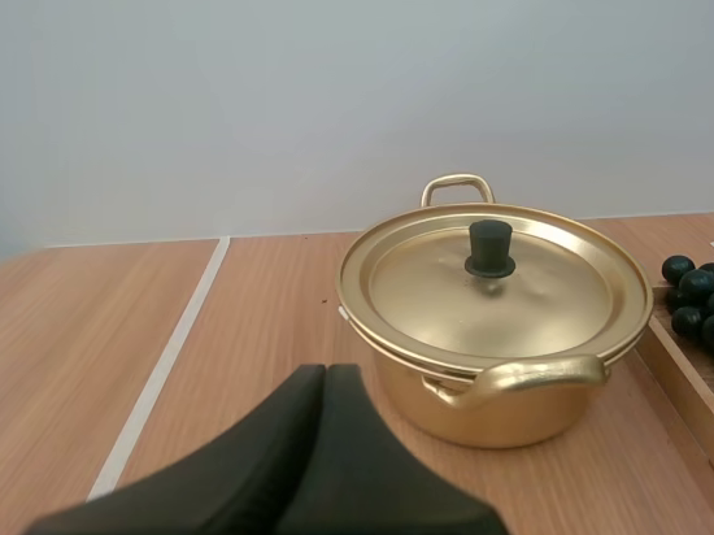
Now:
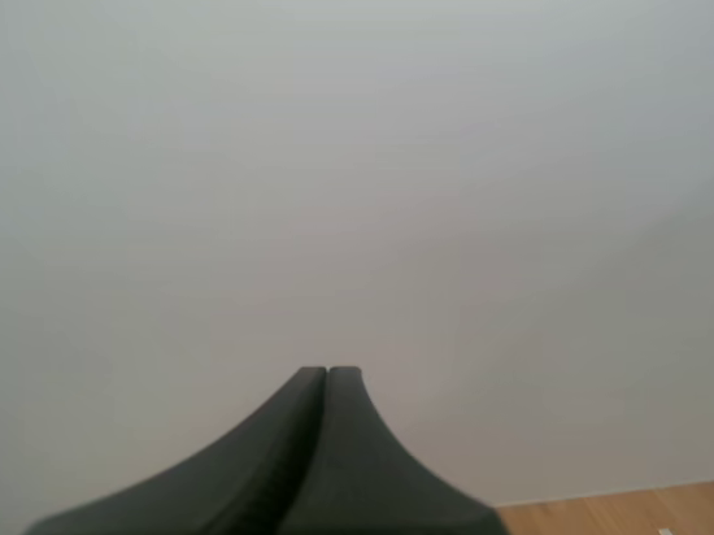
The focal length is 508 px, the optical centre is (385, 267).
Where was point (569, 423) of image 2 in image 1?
[620, 114]
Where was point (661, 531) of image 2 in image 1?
[713, 243]
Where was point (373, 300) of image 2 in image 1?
out of view
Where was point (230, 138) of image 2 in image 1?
out of view
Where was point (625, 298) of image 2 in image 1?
out of view
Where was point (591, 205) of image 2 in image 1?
out of view
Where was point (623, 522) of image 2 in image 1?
[668, 237]
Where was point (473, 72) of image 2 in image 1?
out of view
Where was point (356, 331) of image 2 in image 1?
out of view
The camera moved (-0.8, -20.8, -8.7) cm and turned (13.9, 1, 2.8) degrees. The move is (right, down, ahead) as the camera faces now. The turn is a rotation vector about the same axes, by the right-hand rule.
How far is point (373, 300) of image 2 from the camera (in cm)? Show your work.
Same point in image 1: out of view, so can't triangulate
Depth ~ 49.4 cm
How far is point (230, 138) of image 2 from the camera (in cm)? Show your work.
Same point in image 1: out of view, so can't triangulate
Depth ~ 43.5 cm
